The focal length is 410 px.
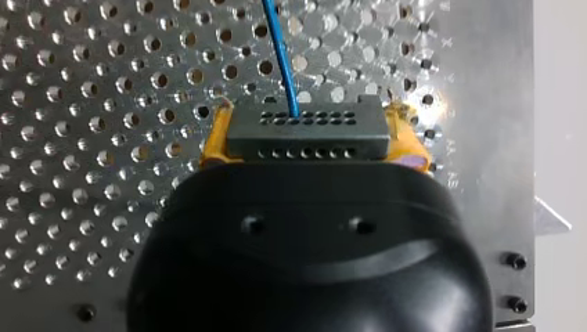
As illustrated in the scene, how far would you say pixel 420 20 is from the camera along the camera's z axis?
231 mm

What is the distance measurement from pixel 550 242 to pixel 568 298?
5.1cm

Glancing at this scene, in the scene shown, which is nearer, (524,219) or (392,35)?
(392,35)

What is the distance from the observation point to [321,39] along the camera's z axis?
23.3 centimetres

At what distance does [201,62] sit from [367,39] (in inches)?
3.71

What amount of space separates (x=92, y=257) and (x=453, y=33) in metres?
0.25

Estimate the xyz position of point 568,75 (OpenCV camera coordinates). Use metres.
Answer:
(0.165, -0.057, 0.248)

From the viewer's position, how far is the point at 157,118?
0.24 m

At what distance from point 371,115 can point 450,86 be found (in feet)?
0.44

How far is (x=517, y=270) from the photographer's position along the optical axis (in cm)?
26.3

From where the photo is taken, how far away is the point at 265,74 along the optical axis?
237 mm

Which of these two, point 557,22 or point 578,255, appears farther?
point 578,255

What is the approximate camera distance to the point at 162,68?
0.767 feet

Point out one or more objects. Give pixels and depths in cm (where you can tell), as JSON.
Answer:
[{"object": "dark grey connector", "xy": [309, 134], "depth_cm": 12.0}, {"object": "blue cable", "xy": [281, 47]}]

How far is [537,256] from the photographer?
11.04 inches

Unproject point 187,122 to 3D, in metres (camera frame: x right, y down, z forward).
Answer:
(-0.061, -0.028, 0.241)

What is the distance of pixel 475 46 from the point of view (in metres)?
0.23

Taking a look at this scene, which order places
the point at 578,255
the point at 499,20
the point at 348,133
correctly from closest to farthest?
the point at 348,133, the point at 499,20, the point at 578,255
